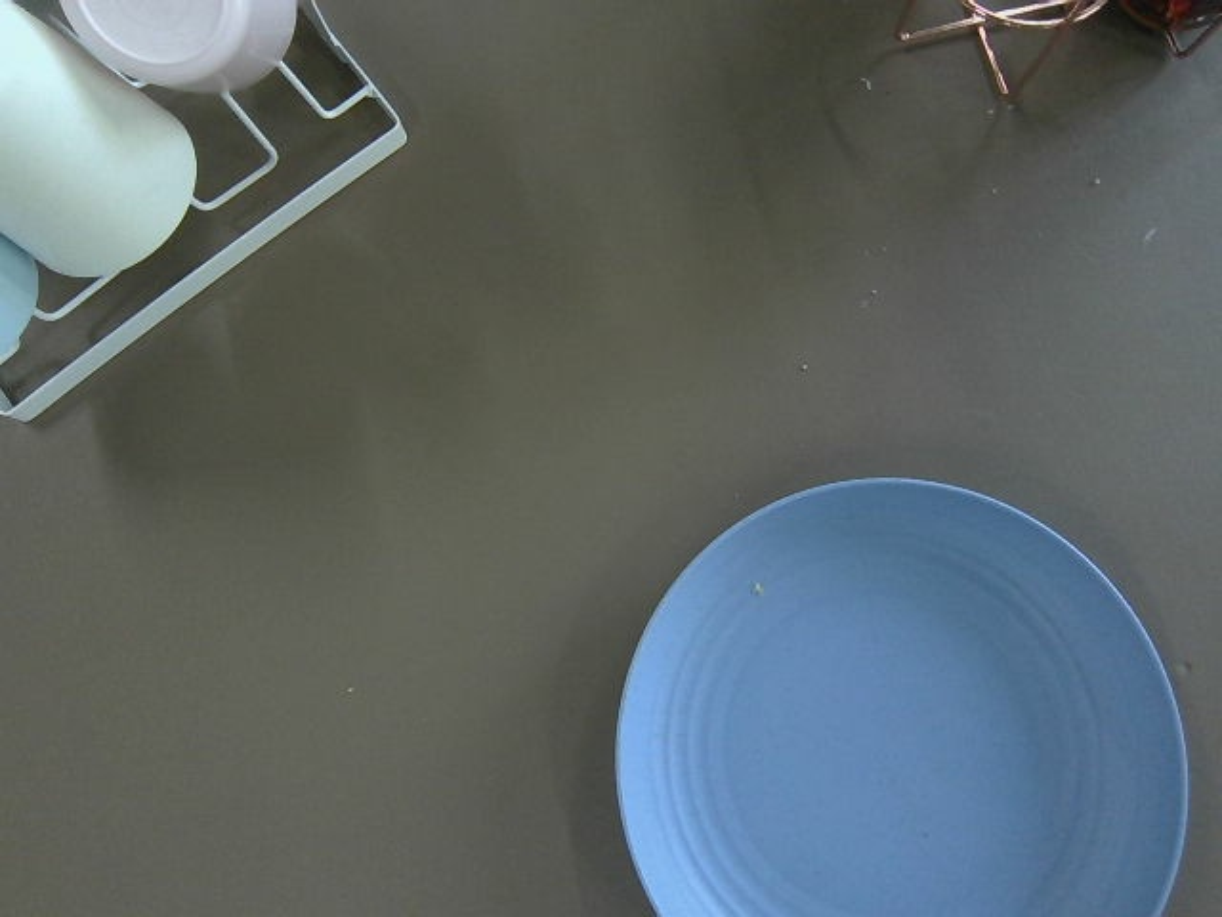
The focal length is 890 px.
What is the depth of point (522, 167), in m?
0.43
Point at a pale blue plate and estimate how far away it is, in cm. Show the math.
Position in the image: (898, 707)
Edges: (623, 697), (1175, 697)
Apparent size = 1175 - 623 = 552 px
Real size: about 22.3 cm
Depth = focal length * real size / apparent size = 890 * 22.3 / 552 = 36.0 cm
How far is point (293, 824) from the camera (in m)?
0.38
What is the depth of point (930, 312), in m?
0.41
